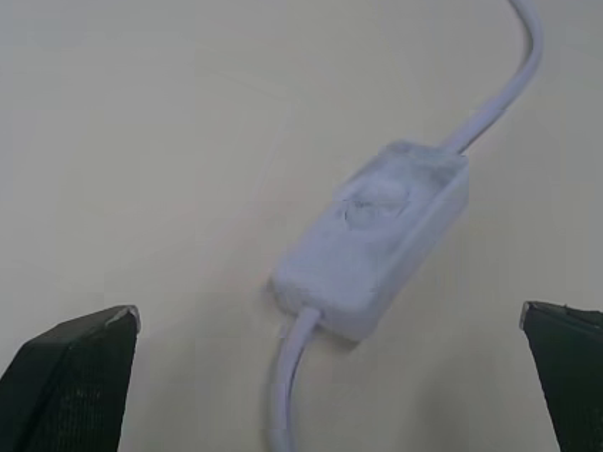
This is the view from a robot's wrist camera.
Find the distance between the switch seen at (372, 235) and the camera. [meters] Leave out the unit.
0.130
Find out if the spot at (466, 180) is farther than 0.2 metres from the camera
No
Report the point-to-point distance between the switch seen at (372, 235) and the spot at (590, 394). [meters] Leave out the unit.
0.061
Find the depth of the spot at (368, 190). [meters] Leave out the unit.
0.138
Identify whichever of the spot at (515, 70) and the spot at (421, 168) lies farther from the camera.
spot at (515, 70)
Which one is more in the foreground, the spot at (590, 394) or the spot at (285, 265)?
spot at (590, 394)
